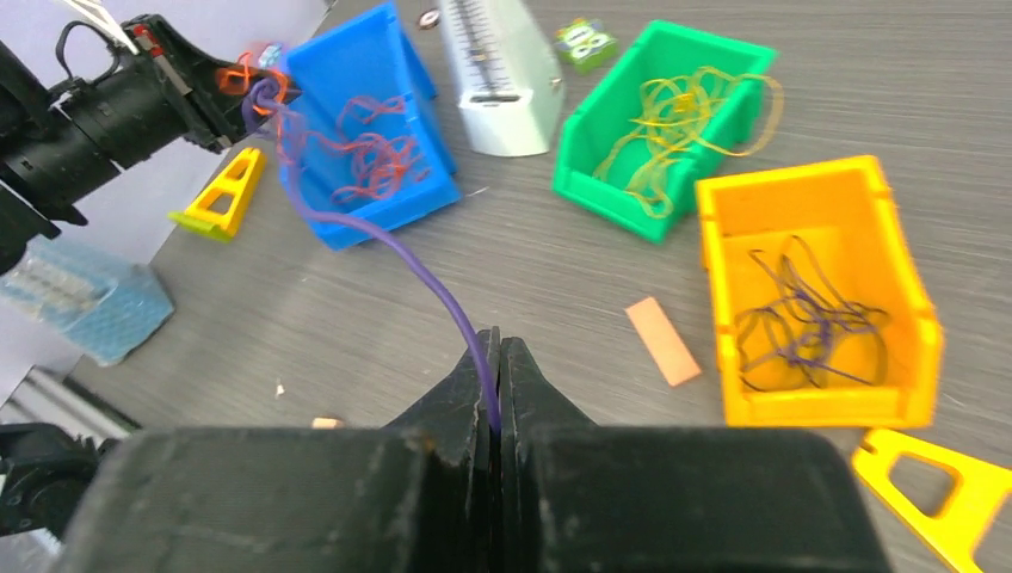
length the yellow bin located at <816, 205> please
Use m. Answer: Maybe 0.182 meters.
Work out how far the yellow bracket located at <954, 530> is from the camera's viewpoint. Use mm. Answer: The camera is 307 millimeters from the yellow bracket located at <954, 530>.
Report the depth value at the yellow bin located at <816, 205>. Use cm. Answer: It's roughly 39.8 centimeters from the lens.
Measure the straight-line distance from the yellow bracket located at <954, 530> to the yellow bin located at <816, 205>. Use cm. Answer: About 23.0 centimeters.
